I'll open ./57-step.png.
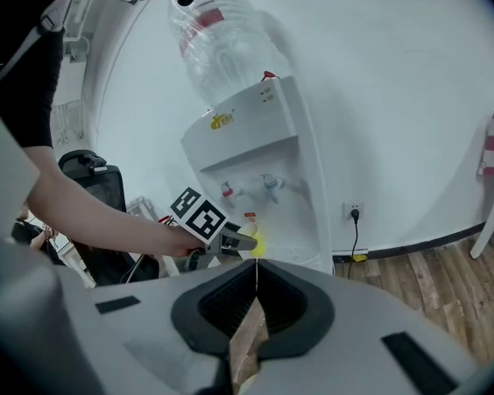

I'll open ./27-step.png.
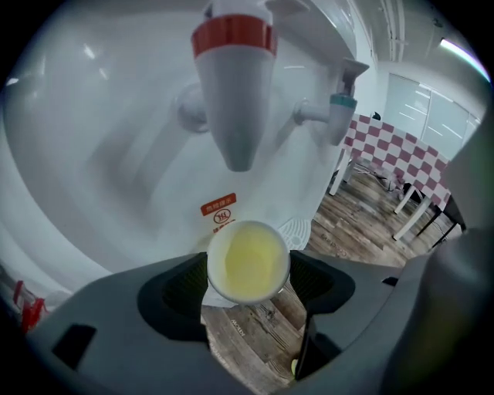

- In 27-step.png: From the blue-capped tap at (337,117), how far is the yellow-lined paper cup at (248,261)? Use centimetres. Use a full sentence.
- The blue-capped tap at (337,117) and the yellow-lined paper cup at (248,261) are 14.6 centimeters apart.
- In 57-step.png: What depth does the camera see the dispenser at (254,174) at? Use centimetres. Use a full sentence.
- The dispenser at (254,174) is at a depth of 27.1 centimeters.
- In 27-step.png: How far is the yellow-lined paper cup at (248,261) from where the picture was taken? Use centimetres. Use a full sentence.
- Relative to the camera, the yellow-lined paper cup at (248,261) sits at a depth of 9.4 centimeters.
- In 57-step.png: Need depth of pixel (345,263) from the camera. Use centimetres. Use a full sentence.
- The depth of pixel (345,263) is 58.5 centimeters.
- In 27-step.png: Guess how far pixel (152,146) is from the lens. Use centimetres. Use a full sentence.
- Looking through the camera, pixel (152,146) is about 4.7 centimeters away.
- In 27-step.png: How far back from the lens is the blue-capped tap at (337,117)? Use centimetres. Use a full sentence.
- From where the picture was taken, the blue-capped tap at (337,117) is about 7.2 centimeters away.
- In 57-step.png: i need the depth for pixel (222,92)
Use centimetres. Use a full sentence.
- The range from the camera to pixel (222,92) is 27.2 centimeters.
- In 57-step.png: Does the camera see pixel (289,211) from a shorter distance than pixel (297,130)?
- No
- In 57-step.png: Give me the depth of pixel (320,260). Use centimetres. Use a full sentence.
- Seen from the camera, pixel (320,260) lies at a depth of 31.1 centimeters.
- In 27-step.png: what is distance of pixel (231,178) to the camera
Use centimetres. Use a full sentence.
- The range from the camera to pixel (231,178) is 8.6 centimeters.
